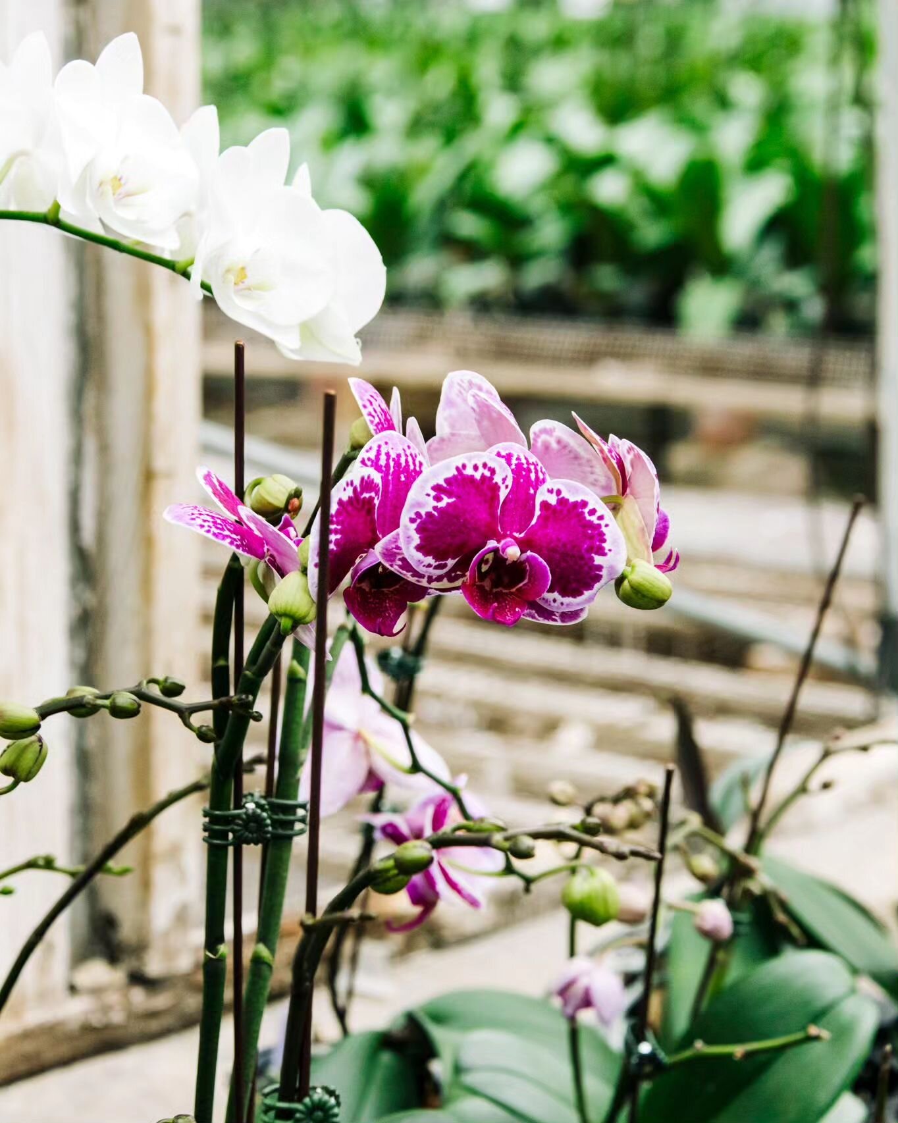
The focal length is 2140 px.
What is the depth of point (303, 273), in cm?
83.0
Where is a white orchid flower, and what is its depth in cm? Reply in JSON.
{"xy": [122, 149], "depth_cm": 83.2}
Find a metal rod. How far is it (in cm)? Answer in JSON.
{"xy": [321, 698], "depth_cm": 82.0}
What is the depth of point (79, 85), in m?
0.83
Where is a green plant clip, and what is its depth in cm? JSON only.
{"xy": [255, 821], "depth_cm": 85.6}
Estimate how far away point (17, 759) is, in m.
0.81
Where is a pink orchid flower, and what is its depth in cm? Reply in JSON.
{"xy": [505, 538], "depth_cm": 80.3}
